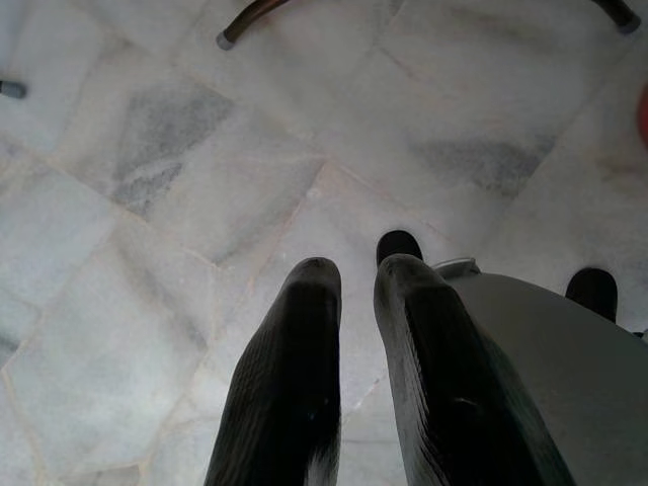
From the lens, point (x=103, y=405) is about 0.716 m away.
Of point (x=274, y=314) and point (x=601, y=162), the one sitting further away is point (x=601, y=162).
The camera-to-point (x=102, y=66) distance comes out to 0.717 m.
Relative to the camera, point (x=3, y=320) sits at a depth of 0.733 m.
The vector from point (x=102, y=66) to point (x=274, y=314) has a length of 0.817 m.
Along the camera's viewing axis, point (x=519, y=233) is 0.641 m out.
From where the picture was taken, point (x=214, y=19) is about 0.693 m away.
